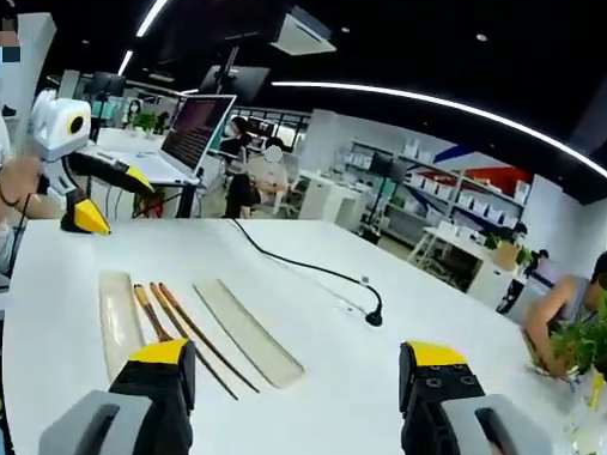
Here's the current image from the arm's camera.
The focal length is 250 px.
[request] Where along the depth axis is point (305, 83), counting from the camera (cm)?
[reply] 425.2
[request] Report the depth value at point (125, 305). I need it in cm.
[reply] 27.9
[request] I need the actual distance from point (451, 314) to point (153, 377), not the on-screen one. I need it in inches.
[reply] 29.9
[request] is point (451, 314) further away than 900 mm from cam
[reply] no
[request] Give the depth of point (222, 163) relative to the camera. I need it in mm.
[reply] 1977
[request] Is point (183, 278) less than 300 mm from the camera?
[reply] no
